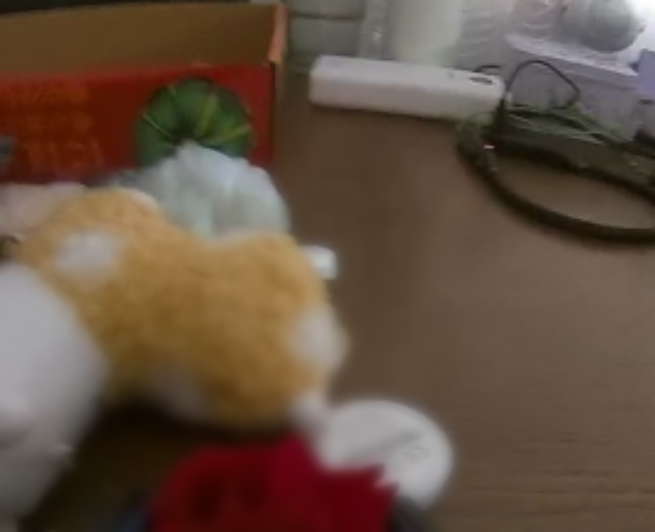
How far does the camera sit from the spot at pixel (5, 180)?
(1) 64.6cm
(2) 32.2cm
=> 2
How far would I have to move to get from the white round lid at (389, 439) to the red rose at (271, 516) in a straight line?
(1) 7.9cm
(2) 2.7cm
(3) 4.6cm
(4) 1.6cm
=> 1
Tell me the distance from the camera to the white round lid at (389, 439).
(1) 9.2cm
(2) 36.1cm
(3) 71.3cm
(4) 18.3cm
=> 4
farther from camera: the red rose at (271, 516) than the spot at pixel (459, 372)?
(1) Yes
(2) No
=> 2
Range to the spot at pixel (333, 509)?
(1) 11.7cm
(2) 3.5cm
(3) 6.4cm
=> 1
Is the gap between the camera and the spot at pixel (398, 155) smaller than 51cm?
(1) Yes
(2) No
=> 1
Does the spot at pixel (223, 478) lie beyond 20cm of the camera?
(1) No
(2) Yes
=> 1
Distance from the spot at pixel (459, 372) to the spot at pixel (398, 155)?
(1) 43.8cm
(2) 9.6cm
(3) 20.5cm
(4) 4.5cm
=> 3
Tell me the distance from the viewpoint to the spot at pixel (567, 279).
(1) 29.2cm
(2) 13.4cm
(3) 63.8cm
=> 1
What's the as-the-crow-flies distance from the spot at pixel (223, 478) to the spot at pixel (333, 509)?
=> 2.2cm.
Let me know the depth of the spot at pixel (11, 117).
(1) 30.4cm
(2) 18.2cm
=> 1
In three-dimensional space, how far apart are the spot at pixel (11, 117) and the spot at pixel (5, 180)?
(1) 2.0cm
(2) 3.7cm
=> 2
